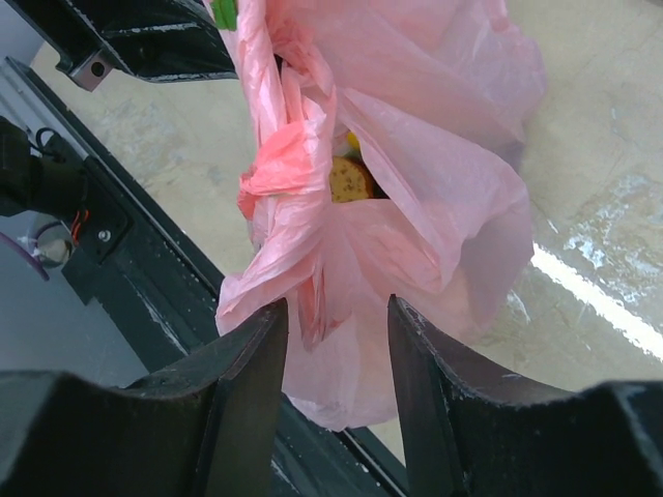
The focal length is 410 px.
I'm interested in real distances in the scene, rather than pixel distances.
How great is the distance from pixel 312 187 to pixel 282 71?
0.043m

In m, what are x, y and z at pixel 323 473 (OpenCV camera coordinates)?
(-0.014, 0.191, 0.354)

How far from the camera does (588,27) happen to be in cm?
32.7

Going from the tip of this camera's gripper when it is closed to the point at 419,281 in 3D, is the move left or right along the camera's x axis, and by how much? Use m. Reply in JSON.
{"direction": "right", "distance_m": 0.037}

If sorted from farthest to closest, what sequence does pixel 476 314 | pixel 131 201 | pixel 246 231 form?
pixel 131 201 > pixel 246 231 > pixel 476 314

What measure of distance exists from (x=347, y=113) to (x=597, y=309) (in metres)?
0.259

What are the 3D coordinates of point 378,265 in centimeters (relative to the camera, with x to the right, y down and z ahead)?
(1.7, 0.5, 18.2)

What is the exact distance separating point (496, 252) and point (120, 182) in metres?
0.452

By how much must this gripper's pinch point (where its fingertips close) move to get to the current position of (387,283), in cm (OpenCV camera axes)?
(2.3, -0.5, 3.6)

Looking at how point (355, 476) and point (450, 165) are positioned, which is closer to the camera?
point (450, 165)

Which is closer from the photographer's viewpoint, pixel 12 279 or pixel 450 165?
pixel 450 165

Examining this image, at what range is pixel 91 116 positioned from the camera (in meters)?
0.534

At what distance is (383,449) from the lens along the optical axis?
34.4cm

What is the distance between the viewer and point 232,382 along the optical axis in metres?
0.074

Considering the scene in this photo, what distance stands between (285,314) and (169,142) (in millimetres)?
415

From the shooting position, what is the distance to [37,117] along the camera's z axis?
0.572 metres

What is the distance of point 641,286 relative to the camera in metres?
0.293

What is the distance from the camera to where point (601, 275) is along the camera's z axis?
303mm

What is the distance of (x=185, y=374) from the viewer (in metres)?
0.078

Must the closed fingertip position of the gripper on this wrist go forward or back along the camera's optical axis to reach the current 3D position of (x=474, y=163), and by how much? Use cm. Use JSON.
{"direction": "forward", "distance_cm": 3.3}

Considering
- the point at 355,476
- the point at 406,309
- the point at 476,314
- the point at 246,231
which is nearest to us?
the point at 406,309

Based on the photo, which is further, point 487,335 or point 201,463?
point 487,335

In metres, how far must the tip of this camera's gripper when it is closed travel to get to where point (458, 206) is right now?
0.072

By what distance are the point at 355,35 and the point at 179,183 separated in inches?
14.52

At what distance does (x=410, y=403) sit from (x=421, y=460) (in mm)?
15

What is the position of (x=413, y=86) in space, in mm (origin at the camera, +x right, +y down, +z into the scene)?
(31, -71, 172)

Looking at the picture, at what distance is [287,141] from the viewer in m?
0.112
